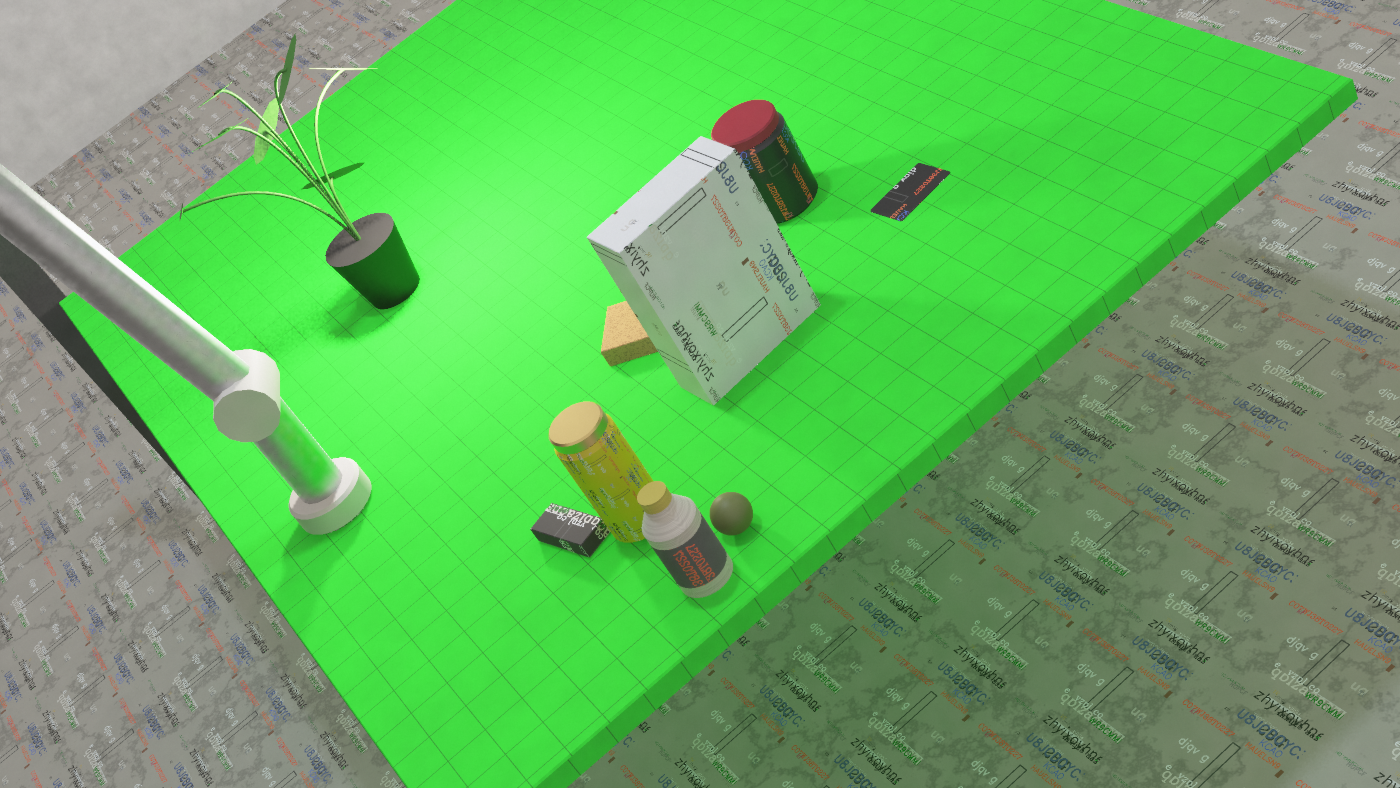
Taking depth into account, the box at 570,529 and the card at 910,191 are 0.55 m apart.
Looking through the camera, the box at 570,529 is about 1.98 m away.
The Euclidean distance from the point at 211,736 to the point at 680,378 measures 1.35 m.
